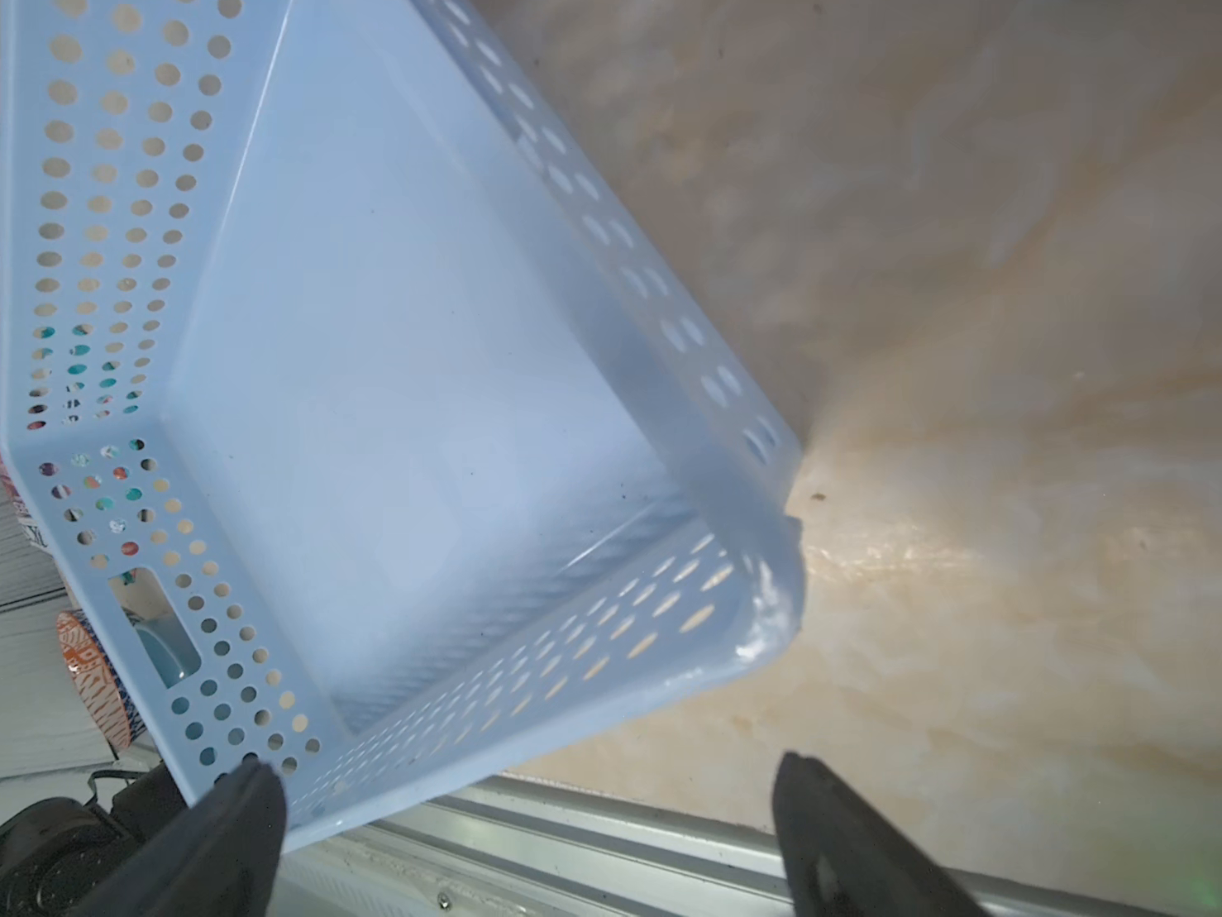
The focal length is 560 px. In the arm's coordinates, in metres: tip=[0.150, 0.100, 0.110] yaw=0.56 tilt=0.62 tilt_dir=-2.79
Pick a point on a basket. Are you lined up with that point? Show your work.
Basket: at (379, 402)
Spot straight below the gripper: (588, 701)
Error right in the picture: about -0.149 m
Error up in the picture: about 0.017 m
Picture right, in the arm's axes = (cos(yaw), sin(yaw)) = (cos(0.56), sin(0.56)) = (0.847, 0.531)
Picture up, in the arm's axes = (-sin(yaw), cos(yaw)) = (-0.531, 0.847)
Move = error right * picture right + error up * picture up = -0.149 * (0.847, 0.531) + 0.017 * (-0.531, 0.847) = (-0.135, -0.065) m
New position = tip + move = (0.150, 0.100) + (-0.135, -0.065) = (0.015, 0.035) m
Distance to move = sqrt((-0.135)^2 + (-0.065)^2) = 0.150 m
Lined up (within 0.02 m)? 0.150 >= 0.02, so no
